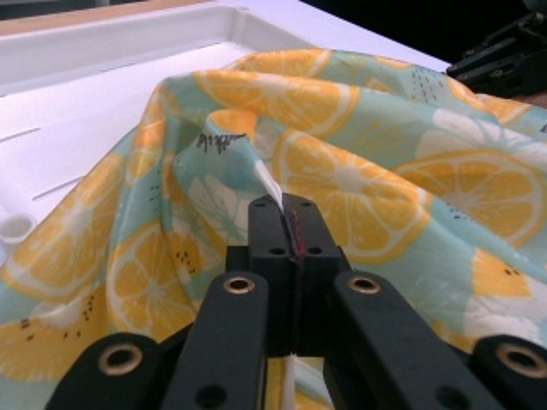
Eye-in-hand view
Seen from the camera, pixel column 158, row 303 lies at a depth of 13 centimetres.
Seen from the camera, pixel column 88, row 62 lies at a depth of 32 centimetres.
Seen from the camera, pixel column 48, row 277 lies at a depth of 11 centimetres.
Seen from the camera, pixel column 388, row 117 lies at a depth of 15 centimetres.
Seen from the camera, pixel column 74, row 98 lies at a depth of 29 centimetres.
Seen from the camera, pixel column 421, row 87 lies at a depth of 17 centimetres.
